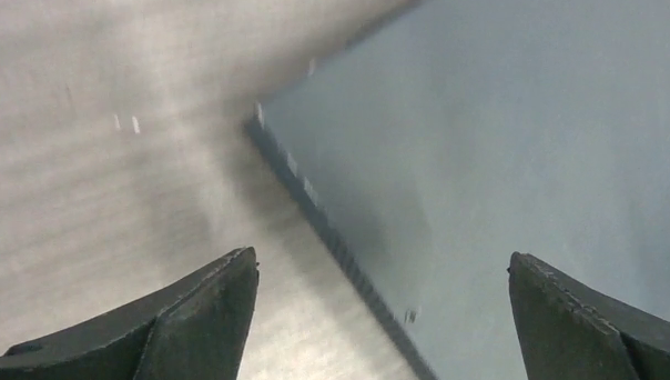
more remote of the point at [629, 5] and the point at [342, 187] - The point at [629, 5]
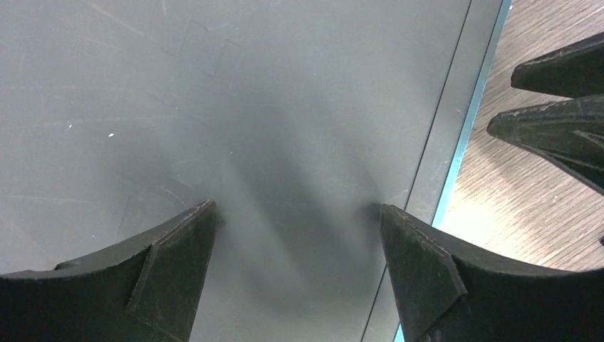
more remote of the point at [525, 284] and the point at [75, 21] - The point at [75, 21]
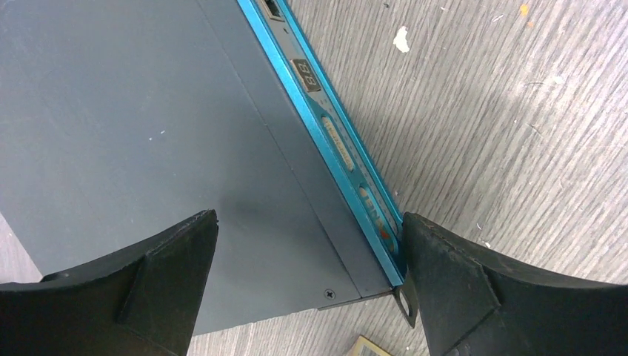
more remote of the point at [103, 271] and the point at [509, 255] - The point at [509, 255]
